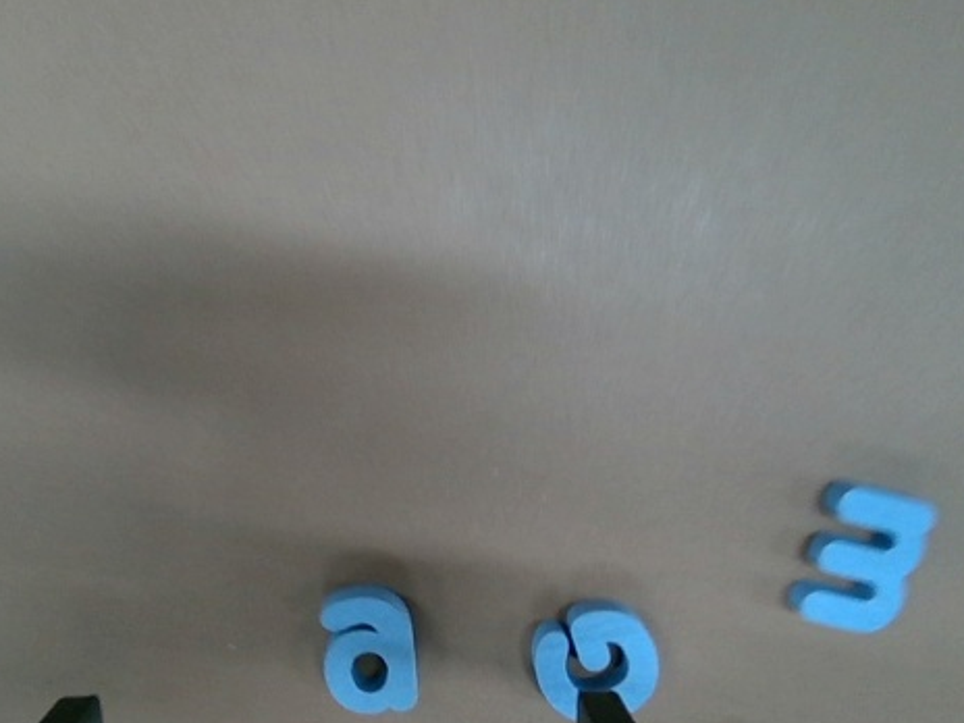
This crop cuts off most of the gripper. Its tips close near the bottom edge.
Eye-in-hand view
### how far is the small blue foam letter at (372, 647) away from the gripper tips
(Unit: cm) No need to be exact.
4

